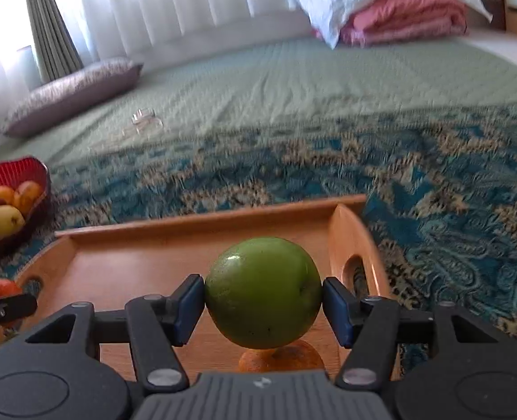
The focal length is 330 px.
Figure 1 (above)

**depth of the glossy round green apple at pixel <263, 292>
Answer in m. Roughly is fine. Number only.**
0.12

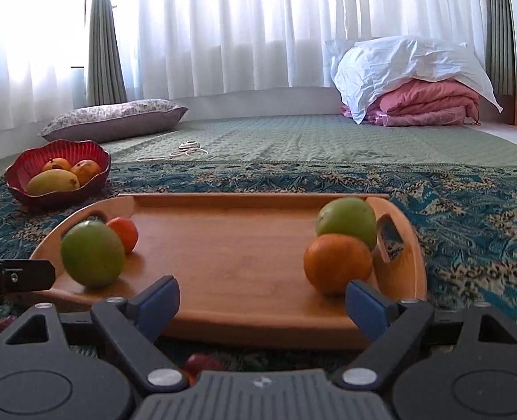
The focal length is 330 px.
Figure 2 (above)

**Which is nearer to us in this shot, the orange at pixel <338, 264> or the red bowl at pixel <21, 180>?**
orange

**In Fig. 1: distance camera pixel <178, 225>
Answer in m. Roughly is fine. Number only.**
0.35

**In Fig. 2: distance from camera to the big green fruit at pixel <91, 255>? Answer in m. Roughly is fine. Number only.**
0.25

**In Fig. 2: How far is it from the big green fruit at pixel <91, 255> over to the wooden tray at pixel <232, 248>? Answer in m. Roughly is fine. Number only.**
0.14

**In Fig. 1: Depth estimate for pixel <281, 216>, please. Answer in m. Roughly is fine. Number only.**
0.33

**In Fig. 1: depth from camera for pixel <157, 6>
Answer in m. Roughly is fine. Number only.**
1.35

